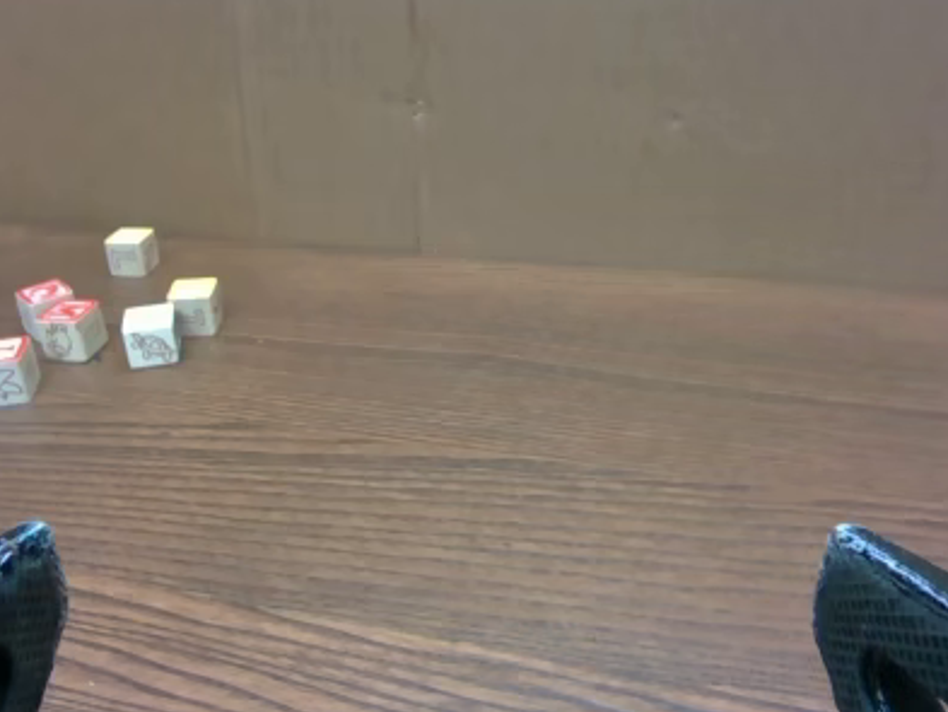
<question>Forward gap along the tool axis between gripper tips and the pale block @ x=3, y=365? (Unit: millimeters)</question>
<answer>Approx. 319 mm</answer>
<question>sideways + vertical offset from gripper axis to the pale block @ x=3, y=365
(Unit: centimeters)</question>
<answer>25.3 cm to the left, then 16.2 cm down</answer>
